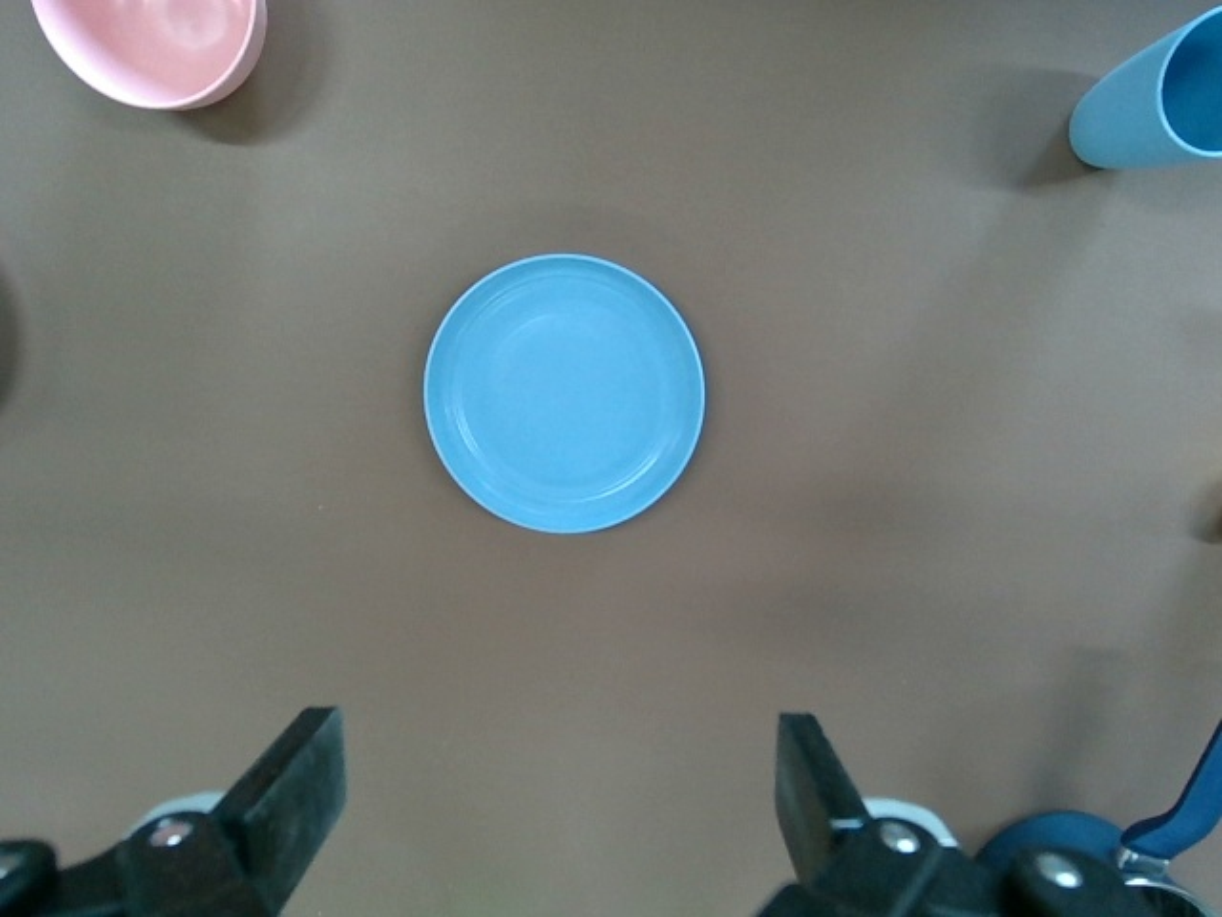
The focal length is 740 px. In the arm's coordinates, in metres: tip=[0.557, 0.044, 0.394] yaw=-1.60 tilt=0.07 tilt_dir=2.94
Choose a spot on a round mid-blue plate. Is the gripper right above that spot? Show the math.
Round mid-blue plate: at (562, 373)
Where the gripper would land: (602, 444)
Gap right in the picture ≈ -0.028 m
Gap up in the picture ≈ 0.053 m
Picture right, in the arm's axes = (cos(yaw), sin(yaw)) = (cos(-1.60), sin(-1.60)) = (-0.029, -1.000)
Picture up, in the arm's axes = (-sin(yaw), cos(yaw)) = (1.000, -0.029)
Move = gap right × picture right + gap up × picture up = -0.028 × (-0.029, -1.000) + 0.053 × (1.000, -0.029) = (0.054, 0.026) m
Target = tip + move = (0.557, 0.044) + (0.054, 0.026) = (0.611, 0.070) m
Length of the move = √(0.054² + 0.026²) = 0.060 m
Lined up (within 0.02 m)? 0.060 ≥ 0.02, so no
